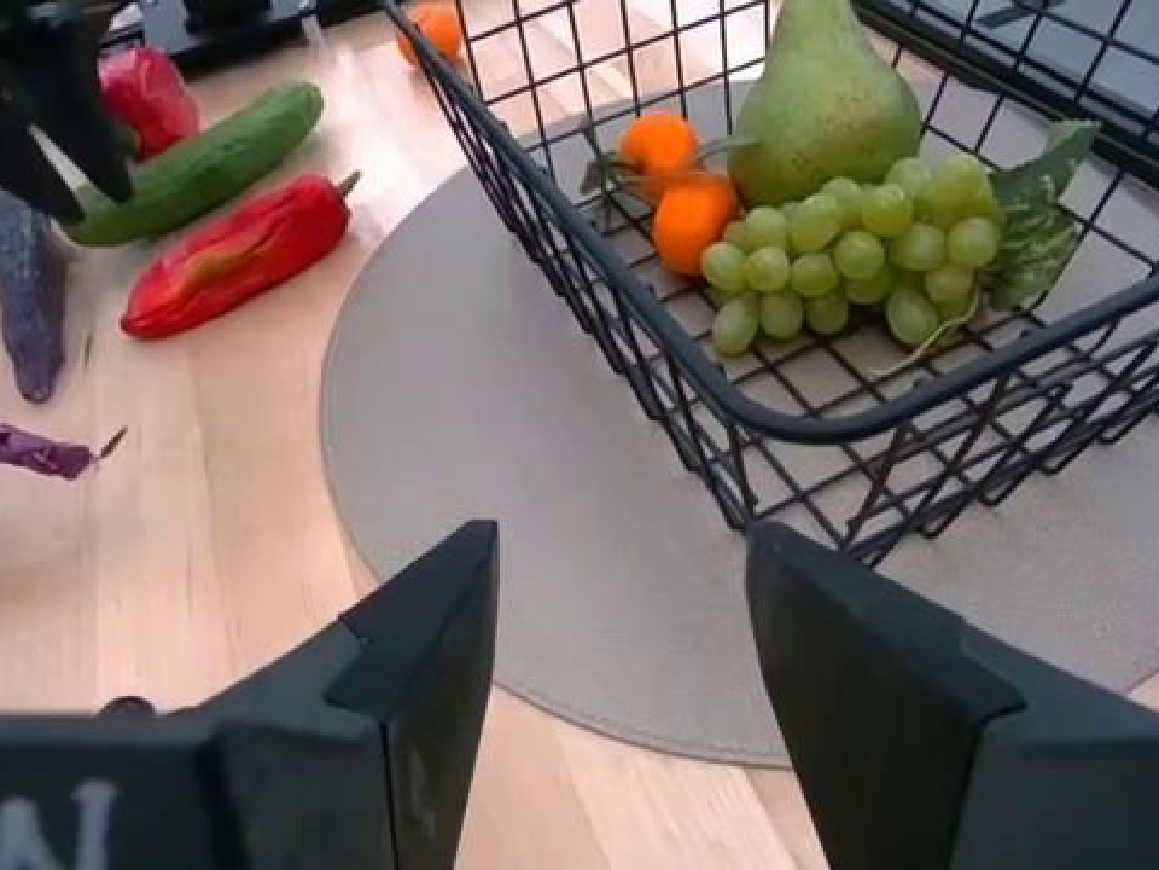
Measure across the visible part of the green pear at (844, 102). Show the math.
Physical size ≈ 6.2 cm
Edges: (742, 102), (916, 102)
Apparent size = 916 - 742 = 174 px
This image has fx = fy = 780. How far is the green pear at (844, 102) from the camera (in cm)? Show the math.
Depth = focal length · physical size / apparent size = 780 · 6.2 / 174 = 27.8 cm
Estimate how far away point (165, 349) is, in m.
0.367
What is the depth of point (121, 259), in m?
0.423
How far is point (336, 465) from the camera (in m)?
0.302
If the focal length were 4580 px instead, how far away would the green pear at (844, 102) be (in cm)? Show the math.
Depth = focal length · physical size / apparent size = 4580 · 6.2 / 174 = 163.2 cm
